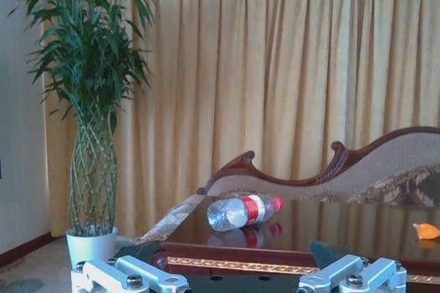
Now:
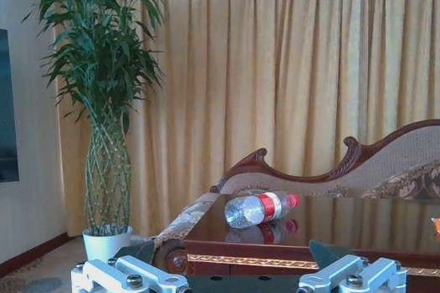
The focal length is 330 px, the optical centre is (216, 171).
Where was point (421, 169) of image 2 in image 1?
[405, 175]
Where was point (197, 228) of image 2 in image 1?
[180, 230]
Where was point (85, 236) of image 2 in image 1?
[69, 236]
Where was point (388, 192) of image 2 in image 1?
[373, 197]
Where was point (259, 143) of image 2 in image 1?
[248, 145]
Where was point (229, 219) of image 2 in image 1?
[211, 222]
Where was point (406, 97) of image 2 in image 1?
[393, 104]
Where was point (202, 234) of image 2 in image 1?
[185, 237]
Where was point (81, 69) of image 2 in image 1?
[68, 66]
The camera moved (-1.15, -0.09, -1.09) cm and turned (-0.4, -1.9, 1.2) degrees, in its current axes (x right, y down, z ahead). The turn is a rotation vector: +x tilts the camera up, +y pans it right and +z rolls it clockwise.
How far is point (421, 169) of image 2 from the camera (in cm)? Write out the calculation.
Same point in image 1: (405, 175)
Lens distortion: small
Without the rotation = (405, 175) rotated by (0.4, 1.9, -1.2) degrees = (420, 169)
Shift in x = 420 − 421 = -1 px, too small to triangulate
Estimated depth ≈ 179.9 cm
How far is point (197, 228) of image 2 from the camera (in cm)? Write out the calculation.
Same point in image 1: (180, 230)
Lens distortion: small
Without the rotation = (180, 230) rotated by (0.4, 1.9, -1.2) degrees = (192, 228)
Shift in x = 192 − 197 = -5 px, too small to triangulate
Estimated depth ≈ 67.9 cm
